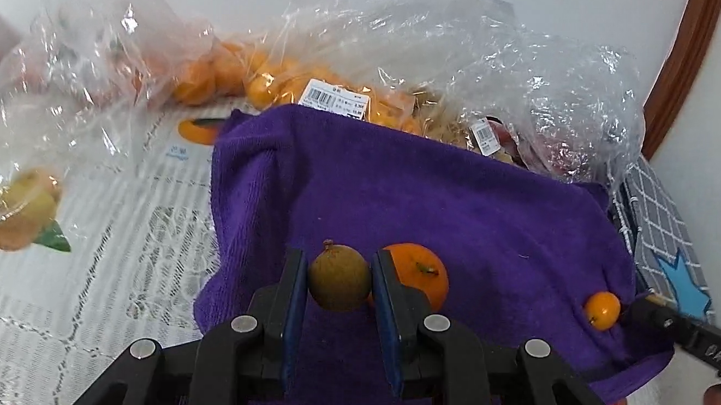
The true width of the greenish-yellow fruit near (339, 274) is two centimetres.
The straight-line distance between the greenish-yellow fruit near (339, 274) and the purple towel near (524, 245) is twenty centimetres.
